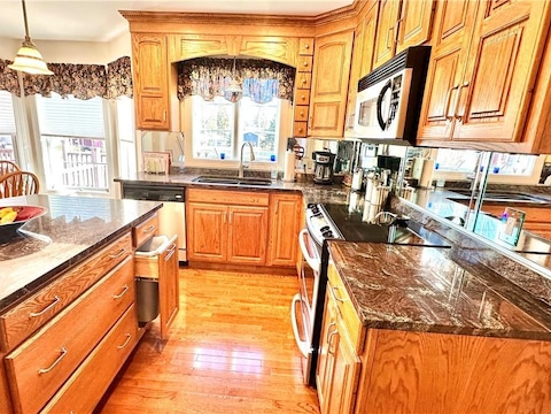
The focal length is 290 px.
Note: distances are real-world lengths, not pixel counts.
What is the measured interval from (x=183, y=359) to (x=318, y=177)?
2.13 metres

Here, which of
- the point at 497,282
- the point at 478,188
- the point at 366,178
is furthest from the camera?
the point at 366,178

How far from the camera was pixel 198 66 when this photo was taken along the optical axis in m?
3.04

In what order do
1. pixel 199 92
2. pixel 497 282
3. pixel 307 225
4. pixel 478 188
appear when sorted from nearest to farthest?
1. pixel 497 282
2. pixel 478 188
3. pixel 307 225
4. pixel 199 92

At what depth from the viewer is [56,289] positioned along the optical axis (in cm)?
100

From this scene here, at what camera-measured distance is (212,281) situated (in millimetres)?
2777

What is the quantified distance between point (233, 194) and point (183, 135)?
110 centimetres

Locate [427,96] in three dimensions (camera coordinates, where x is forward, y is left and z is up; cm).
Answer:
(137, -69, 51)

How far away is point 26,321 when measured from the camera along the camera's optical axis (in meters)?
0.87

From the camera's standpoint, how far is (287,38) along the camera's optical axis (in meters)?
2.78

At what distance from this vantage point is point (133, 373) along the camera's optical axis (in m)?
1.65

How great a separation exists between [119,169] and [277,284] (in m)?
2.61

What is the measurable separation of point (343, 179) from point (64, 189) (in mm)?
3816

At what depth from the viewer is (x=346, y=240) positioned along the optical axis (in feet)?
4.75

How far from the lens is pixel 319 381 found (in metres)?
1.48

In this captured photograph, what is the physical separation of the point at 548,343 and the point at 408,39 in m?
1.45

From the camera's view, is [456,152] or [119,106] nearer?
[456,152]

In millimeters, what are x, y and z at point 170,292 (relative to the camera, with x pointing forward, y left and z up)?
(1841, 693, -558)

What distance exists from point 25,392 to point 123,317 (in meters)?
0.67

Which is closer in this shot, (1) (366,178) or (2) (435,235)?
(2) (435,235)

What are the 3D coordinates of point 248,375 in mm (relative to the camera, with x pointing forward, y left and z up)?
(1714, 168, -1003)

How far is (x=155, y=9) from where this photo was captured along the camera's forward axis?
261 cm

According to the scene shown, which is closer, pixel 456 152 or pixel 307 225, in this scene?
pixel 456 152
